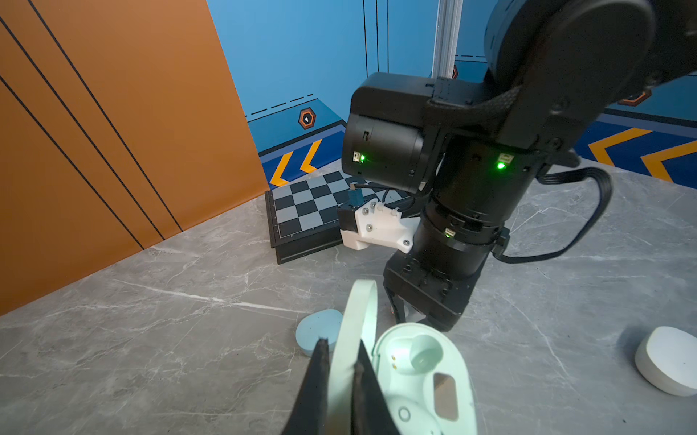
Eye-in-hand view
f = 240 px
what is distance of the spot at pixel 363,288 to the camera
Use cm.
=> 10.4cm
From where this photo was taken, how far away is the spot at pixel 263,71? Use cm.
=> 48.0cm
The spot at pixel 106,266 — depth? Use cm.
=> 46.6cm
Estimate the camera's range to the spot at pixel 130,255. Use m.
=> 0.482m
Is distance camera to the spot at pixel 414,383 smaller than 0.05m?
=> no
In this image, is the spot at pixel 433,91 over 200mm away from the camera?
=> no
